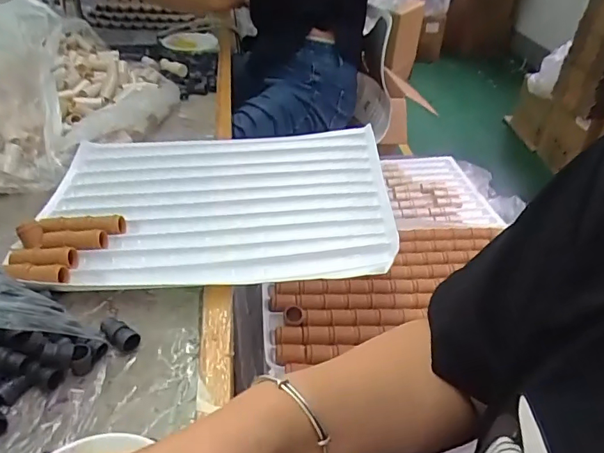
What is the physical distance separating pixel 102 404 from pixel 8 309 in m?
0.12

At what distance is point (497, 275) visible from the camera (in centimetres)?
29.2

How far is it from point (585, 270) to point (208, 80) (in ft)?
3.07

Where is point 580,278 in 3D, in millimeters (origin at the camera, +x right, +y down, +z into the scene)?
(129, 24, 219)

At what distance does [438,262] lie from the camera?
0.76 metres

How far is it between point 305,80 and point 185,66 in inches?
11.59

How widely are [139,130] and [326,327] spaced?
46.5 centimetres

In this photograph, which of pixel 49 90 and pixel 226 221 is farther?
pixel 49 90

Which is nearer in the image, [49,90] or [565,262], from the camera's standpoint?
[565,262]

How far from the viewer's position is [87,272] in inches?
20.43

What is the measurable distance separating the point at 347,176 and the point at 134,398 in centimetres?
37.6

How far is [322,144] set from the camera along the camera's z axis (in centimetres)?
70.7

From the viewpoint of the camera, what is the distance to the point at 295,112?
3.807 feet

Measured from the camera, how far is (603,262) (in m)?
0.21

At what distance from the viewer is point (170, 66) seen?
3.374ft

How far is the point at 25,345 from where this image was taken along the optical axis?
1.370 feet

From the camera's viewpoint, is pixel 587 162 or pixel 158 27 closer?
pixel 587 162

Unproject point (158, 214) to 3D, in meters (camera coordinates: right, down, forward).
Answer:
(-0.184, -0.015, 0.607)

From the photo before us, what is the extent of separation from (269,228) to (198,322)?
139mm

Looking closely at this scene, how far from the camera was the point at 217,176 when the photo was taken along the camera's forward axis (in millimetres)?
660

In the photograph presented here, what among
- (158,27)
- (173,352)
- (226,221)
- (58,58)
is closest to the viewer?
(173,352)

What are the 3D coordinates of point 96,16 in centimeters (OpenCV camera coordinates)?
(-54.4, -55.8, 126.1)

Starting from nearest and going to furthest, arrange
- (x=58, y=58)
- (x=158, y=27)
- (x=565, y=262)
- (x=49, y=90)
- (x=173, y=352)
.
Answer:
(x=565, y=262), (x=173, y=352), (x=49, y=90), (x=58, y=58), (x=158, y=27)
